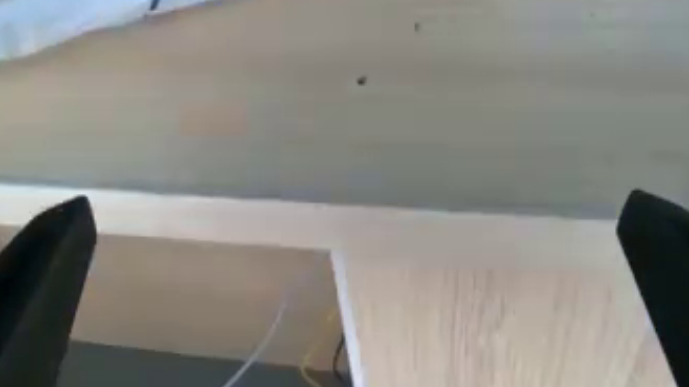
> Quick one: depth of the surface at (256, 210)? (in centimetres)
20 cm
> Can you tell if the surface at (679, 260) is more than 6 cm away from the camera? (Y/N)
Y
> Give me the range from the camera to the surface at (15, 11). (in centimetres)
27 cm
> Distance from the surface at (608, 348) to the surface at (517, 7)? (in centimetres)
12 cm
